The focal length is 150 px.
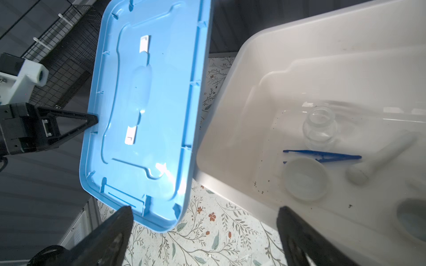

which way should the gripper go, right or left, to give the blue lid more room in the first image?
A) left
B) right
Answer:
B
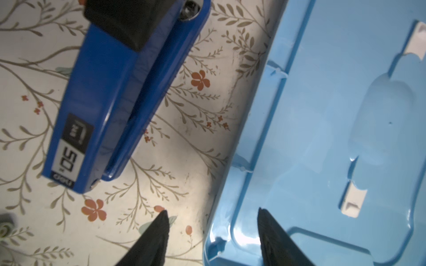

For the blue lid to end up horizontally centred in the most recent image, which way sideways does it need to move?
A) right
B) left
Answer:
B
